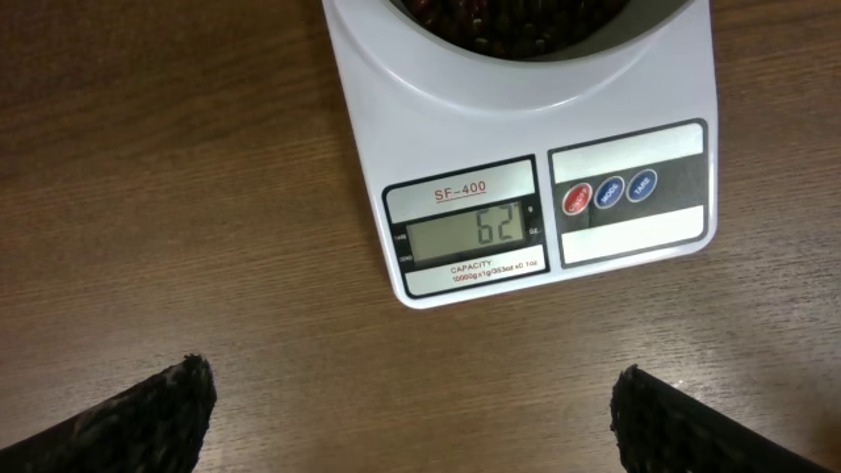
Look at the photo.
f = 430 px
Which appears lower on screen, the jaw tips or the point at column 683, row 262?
the jaw tips
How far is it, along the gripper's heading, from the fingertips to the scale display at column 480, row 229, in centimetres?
10.5 centimetres
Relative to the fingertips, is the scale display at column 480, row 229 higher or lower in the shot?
higher
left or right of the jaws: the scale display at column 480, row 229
right
